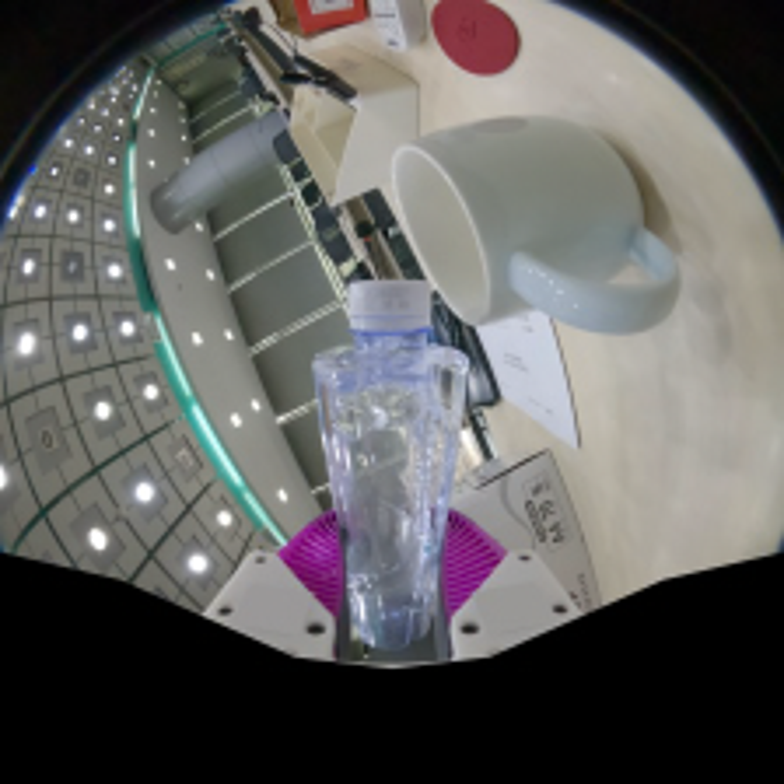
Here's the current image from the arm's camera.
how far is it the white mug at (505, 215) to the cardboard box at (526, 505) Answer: Estimated: 13.9in.
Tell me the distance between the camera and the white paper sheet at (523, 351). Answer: 12.4in or so.
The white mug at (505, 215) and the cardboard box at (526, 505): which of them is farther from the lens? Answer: It's the cardboard box.
